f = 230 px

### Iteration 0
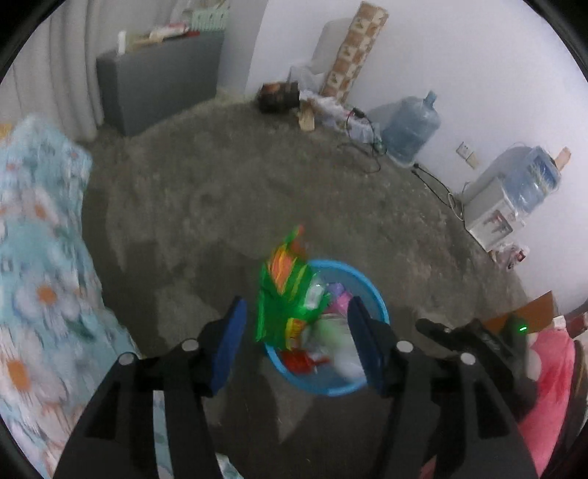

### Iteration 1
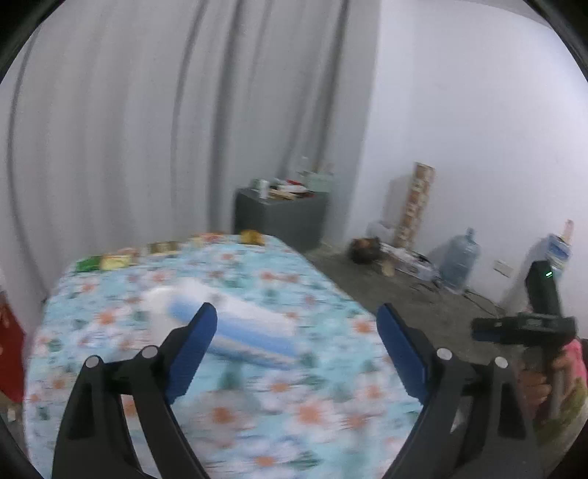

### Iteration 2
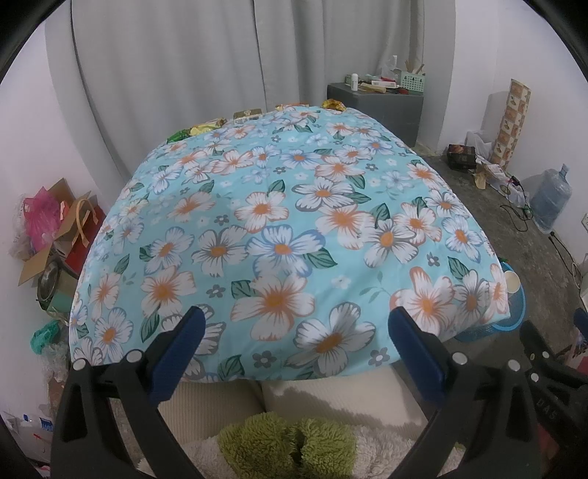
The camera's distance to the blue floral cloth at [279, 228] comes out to 240 millimeters.
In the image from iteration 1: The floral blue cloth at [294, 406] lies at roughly 207 millimeters from the camera.
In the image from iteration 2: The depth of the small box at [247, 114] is 496 millimeters.
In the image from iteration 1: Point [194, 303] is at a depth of 236 millimeters.
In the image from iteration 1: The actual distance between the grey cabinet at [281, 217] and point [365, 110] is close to 949 millimeters.
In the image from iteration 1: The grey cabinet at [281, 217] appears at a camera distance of 1309 millimeters.
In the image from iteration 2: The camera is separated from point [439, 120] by 1135 millimeters.
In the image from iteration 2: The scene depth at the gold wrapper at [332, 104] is 499 millimeters.
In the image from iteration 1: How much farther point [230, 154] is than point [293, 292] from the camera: 722 millimeters.
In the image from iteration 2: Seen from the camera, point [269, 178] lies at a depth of 304 millimeters.
